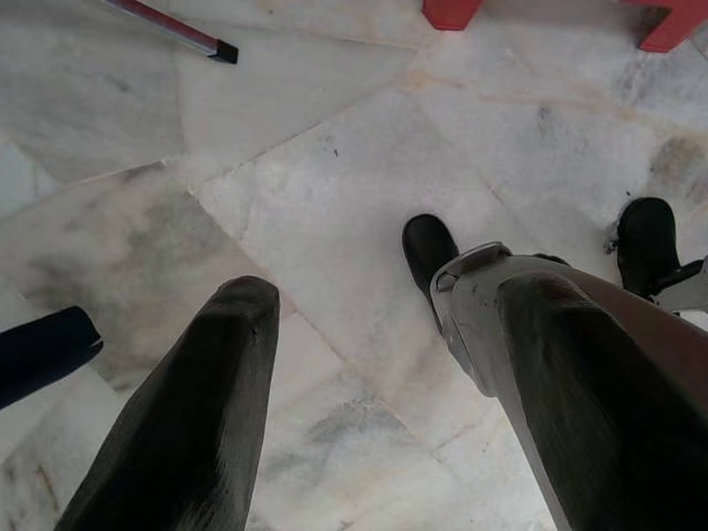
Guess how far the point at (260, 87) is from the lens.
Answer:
0.622 m
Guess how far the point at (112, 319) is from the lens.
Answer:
0.681 m
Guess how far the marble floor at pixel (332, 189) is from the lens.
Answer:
0.635 m
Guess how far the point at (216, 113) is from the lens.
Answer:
0.629 m
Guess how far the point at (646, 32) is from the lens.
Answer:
0.595 m
